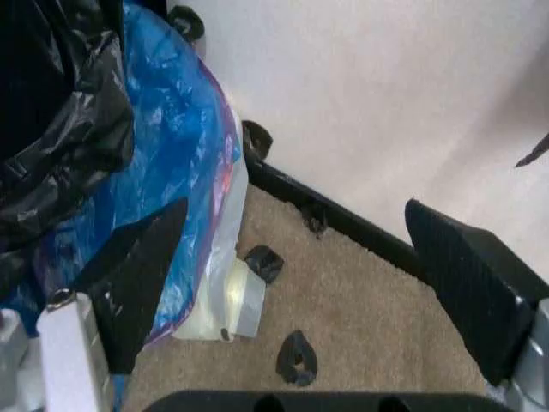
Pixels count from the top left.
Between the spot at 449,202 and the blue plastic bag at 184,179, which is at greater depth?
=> spot at 449,202
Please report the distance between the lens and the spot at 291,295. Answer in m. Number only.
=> 0.472
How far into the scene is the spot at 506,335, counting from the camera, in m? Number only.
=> 0.074
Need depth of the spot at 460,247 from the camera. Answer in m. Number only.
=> 0.090
